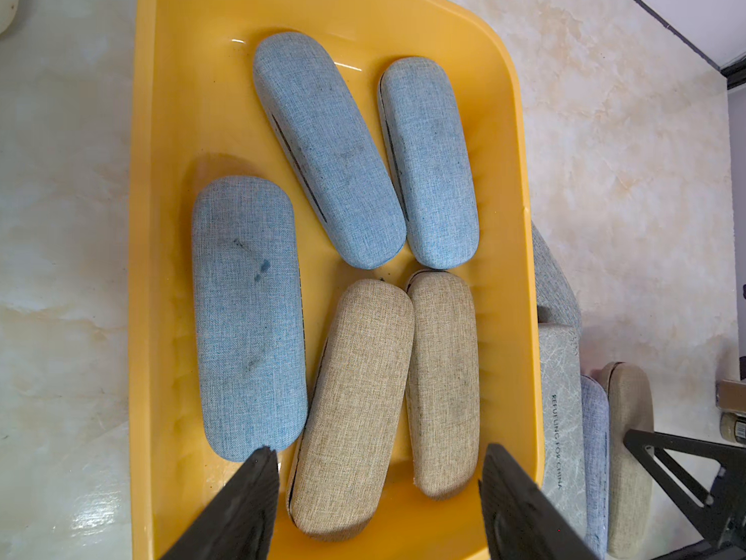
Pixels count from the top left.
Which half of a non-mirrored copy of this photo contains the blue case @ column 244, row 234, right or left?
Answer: Left.
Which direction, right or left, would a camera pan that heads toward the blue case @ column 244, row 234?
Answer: Left.
